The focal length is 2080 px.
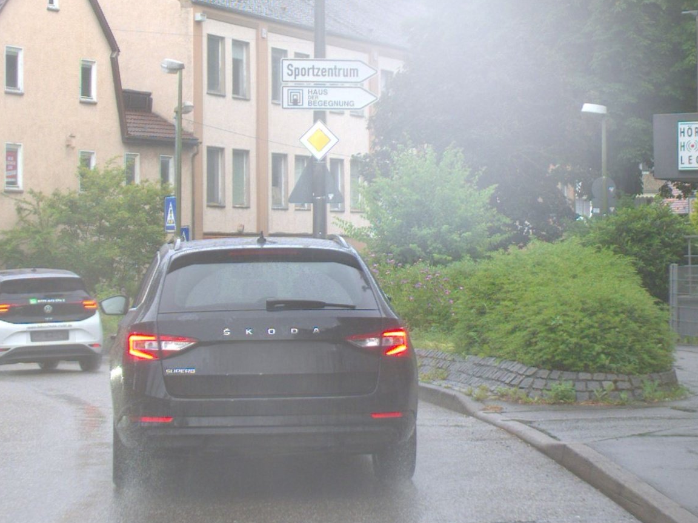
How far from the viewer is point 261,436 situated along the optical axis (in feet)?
35.8

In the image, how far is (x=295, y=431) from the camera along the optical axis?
10.8 metres

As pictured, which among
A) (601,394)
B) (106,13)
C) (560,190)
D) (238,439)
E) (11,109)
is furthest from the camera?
(106,13)

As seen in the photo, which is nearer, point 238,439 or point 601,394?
point 238,439

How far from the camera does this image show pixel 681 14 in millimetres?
68343

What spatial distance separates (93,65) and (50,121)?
114 inches

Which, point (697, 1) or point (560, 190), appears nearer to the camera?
point (560, 190)

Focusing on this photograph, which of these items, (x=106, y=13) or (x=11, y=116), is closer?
(x=11, y=116)

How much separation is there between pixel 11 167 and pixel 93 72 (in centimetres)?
516

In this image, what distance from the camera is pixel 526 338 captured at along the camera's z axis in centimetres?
1870

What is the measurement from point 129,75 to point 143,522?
5298cm

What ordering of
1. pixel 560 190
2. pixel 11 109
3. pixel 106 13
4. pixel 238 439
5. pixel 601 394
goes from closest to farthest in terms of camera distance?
pixel 238 439 < pixel 601 394 < pixel 560 190 < pixel 11 109 < pixel 106 13

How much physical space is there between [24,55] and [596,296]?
41.5m

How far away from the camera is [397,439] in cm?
1098

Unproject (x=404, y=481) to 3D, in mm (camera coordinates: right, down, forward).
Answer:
(291, 1153, 10965)

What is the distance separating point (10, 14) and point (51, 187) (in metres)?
4.90

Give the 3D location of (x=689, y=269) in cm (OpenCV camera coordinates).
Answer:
(512, 11, 3146)

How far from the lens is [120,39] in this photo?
62497 millimetres

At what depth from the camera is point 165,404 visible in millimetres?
10882

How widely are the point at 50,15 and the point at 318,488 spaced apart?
49.5 metres

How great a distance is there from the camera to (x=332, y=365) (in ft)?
35.9

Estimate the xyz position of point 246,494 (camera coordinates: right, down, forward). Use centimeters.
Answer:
(-54, 122, 1089)

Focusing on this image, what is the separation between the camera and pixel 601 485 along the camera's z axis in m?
12.3
